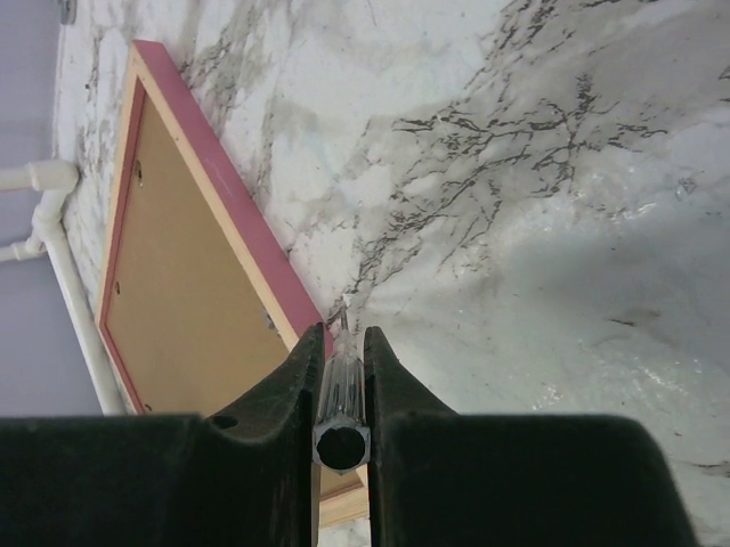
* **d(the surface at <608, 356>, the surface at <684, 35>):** 9.5 centimetres
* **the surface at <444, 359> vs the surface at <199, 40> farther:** The surface at <199, 40>
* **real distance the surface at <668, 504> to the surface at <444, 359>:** 17.2 centimetres
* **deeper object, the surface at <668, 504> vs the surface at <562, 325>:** The surface at <562, 325>
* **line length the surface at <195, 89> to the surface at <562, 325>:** 27.0 centimetres
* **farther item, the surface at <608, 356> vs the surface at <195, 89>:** The surface at <195, 89>
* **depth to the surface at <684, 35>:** 11.3 centimetres
